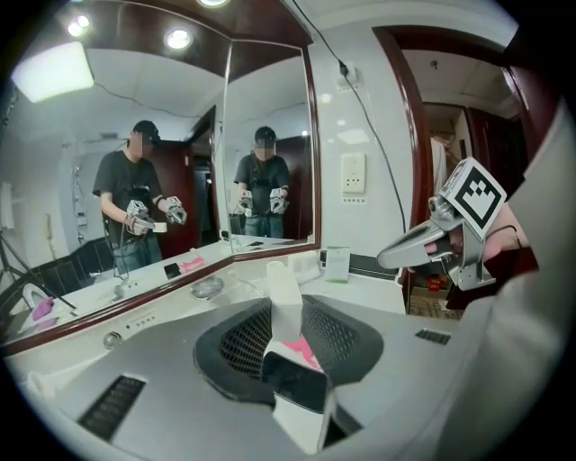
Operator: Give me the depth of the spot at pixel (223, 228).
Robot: around 104.6 centimetres
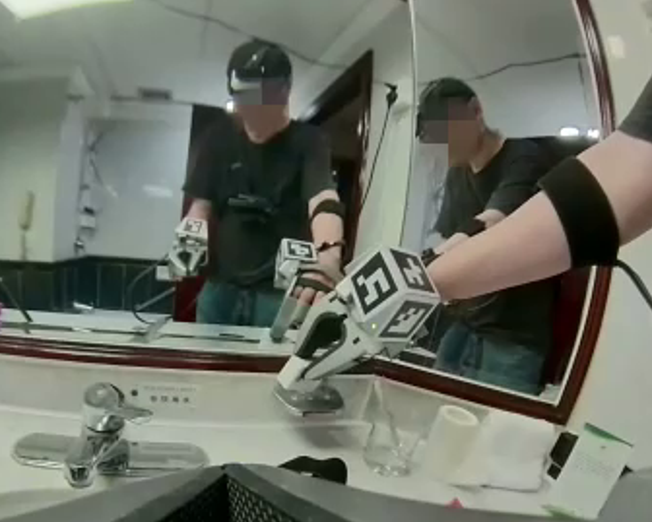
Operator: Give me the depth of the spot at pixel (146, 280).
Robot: around 215.7 centimetres
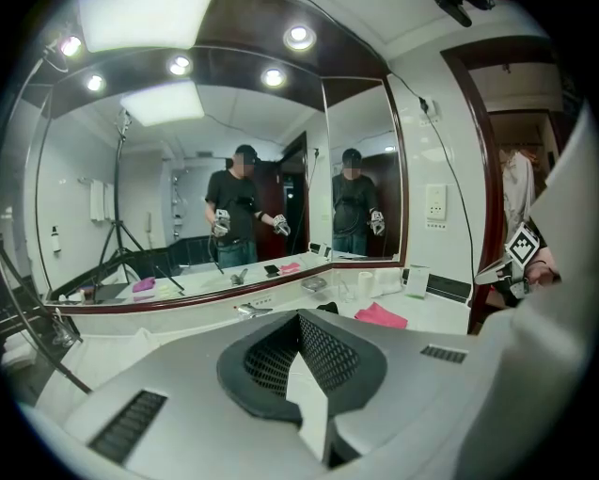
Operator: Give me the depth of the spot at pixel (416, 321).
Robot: around 39.1 centimetres
